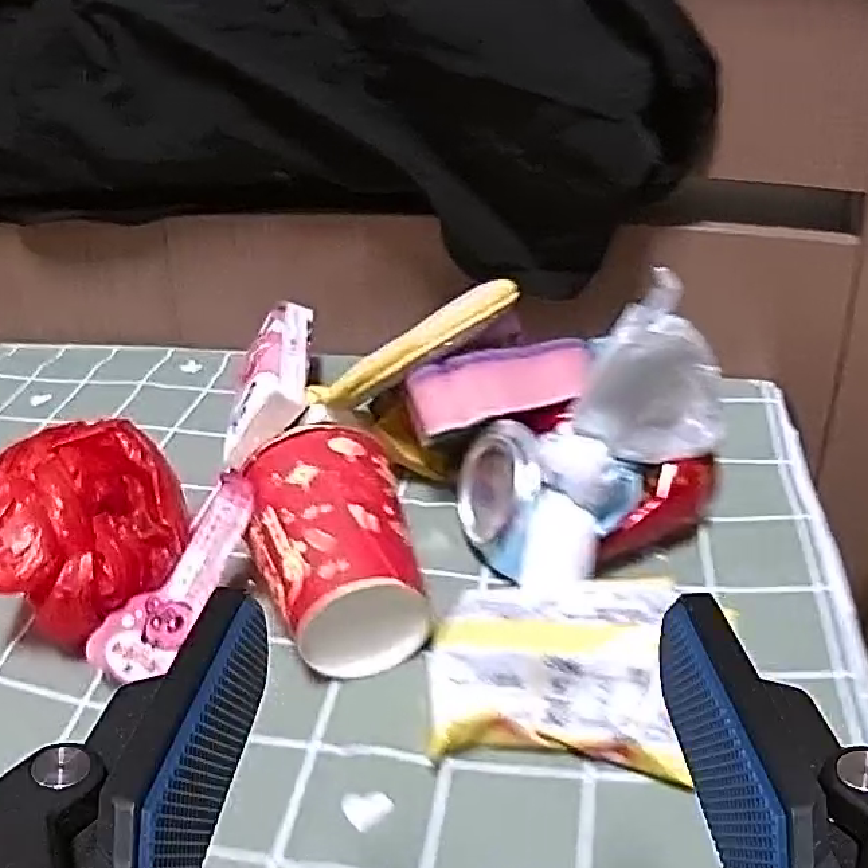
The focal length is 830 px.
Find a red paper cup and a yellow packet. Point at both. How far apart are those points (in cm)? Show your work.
Red paper cup: pixel (332, 544), depth ≈ 28.5 cm
Yellow packet: pixel (556, 671), depth ≈ 26.8 cm
Gap in the image plane ≈ 8.8 cm
Depth gap = 28.5 - 26.8 = 1.7 cm
Total distance = √(gap in the image plane² + depth gap²) = √(8.8² + 1.7²) = 9.0 cm
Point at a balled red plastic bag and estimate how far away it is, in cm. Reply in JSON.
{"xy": [78, 508], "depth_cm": 30.1}
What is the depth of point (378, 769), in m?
0.259
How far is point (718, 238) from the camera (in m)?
0.462
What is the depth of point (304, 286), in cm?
52.3
